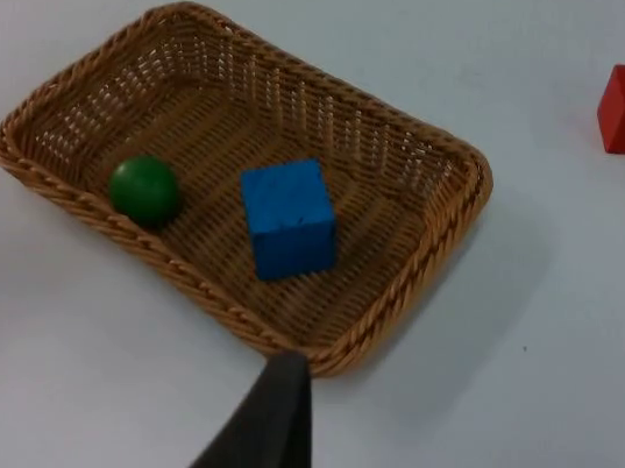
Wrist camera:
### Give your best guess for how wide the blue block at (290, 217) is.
2.0 inches.

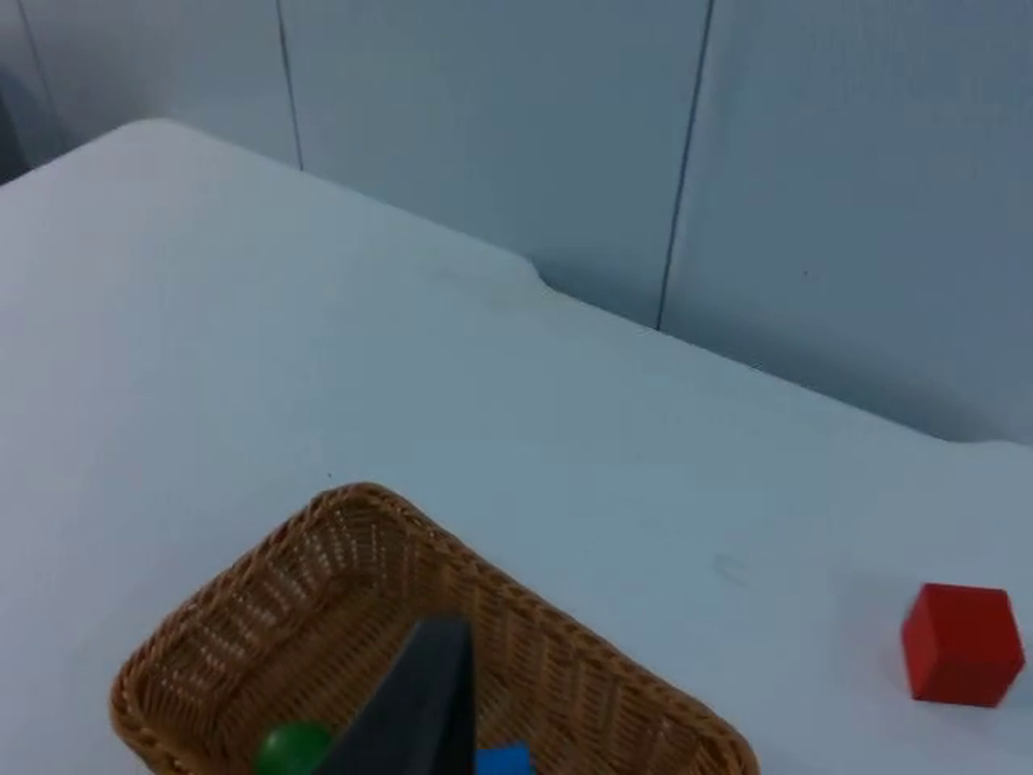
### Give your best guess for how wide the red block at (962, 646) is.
2.6 inches.

